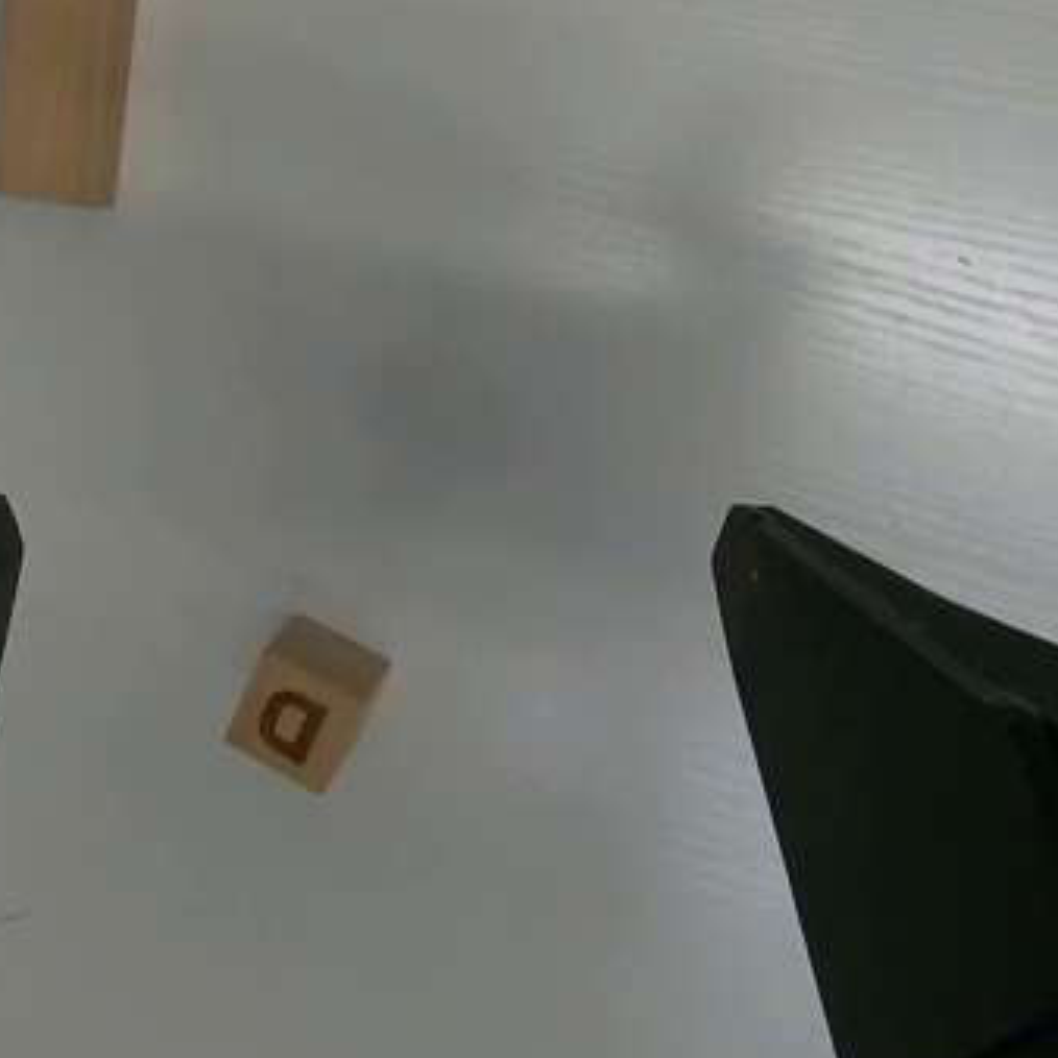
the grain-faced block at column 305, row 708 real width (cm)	3.1
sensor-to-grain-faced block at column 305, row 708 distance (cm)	31.7
